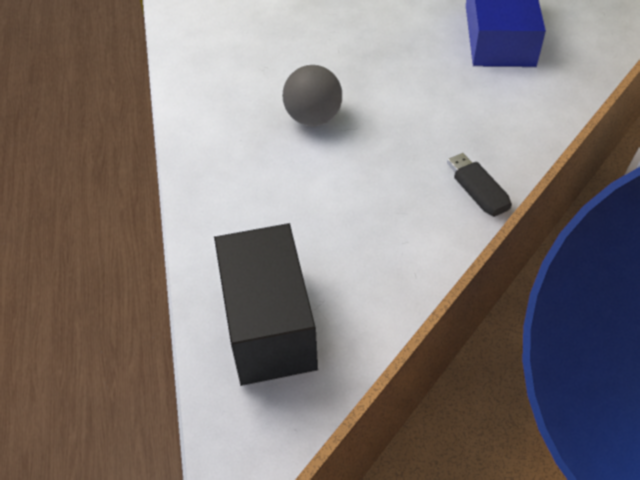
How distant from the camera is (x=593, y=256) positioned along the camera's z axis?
1.036 ft

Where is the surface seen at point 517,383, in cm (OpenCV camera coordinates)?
(9.9, 7.2, 37.3)

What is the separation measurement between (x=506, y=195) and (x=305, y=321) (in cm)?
16.3

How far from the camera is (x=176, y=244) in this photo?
1.437 feet

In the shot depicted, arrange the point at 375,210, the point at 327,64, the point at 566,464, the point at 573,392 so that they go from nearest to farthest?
the point at 566,464
the point at 573,392
the point at 375,210
the point at 327,64

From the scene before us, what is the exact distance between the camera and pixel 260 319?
35.4 cm

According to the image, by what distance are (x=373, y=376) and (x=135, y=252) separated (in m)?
1.152

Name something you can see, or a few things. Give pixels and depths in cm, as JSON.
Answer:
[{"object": "box", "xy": [266, 304], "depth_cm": 35.9}, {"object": "block", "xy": [505, 32], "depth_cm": 50.9}]

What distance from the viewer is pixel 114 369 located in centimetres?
130.3

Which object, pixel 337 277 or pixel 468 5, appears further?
pixel 468 5

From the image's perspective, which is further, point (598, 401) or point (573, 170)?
point (573, 170)

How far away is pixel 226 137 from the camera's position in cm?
49.3

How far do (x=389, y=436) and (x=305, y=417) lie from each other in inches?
1.76

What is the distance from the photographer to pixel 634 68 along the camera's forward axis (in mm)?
412

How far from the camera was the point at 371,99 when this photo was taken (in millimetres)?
513

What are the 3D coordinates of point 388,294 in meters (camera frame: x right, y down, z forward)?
(0.038, 0.030, 0.412)

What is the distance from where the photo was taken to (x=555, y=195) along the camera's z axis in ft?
1.276

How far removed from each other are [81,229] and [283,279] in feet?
4.030
